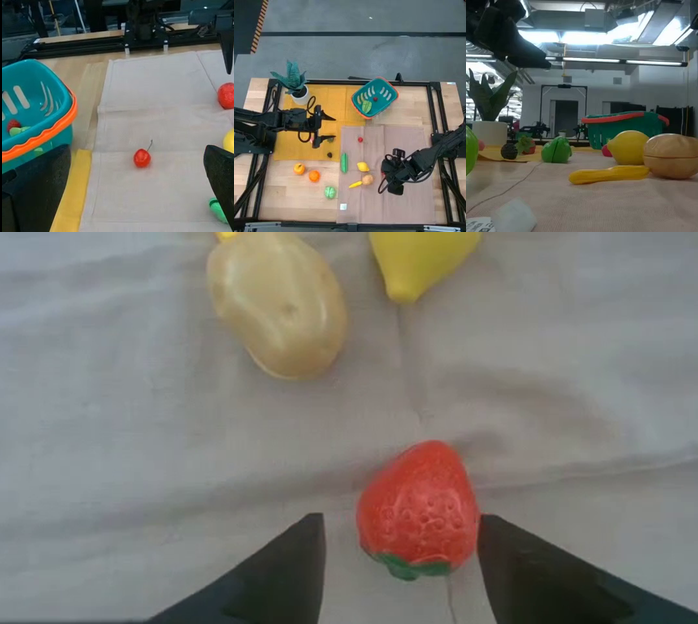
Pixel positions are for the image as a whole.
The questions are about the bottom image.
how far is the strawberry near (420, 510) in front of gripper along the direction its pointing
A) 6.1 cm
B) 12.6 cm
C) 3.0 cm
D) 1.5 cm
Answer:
C
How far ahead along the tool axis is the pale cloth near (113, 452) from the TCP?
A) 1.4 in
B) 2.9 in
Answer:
B
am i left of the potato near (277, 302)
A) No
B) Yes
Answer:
A
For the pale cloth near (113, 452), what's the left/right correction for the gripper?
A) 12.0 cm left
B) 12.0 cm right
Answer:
A
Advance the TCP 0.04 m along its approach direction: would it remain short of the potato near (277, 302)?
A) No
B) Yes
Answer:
B
